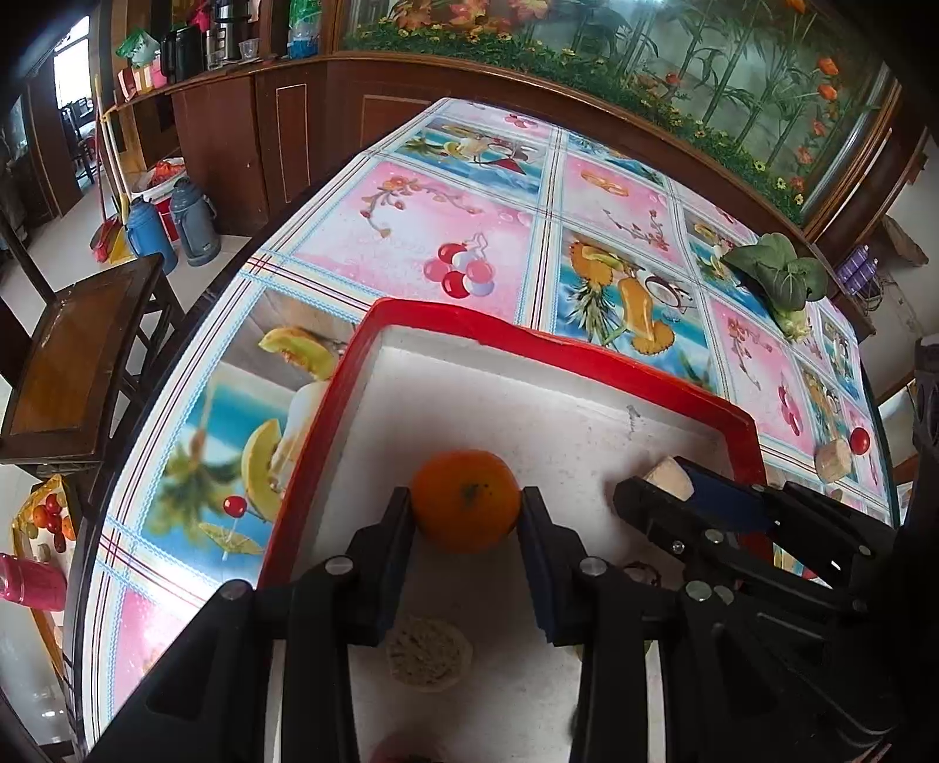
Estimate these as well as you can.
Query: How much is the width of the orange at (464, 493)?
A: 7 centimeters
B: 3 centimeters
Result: B
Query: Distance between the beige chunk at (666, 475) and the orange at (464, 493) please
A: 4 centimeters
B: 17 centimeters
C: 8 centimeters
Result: C
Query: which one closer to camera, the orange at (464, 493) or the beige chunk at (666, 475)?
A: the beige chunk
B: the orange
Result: B
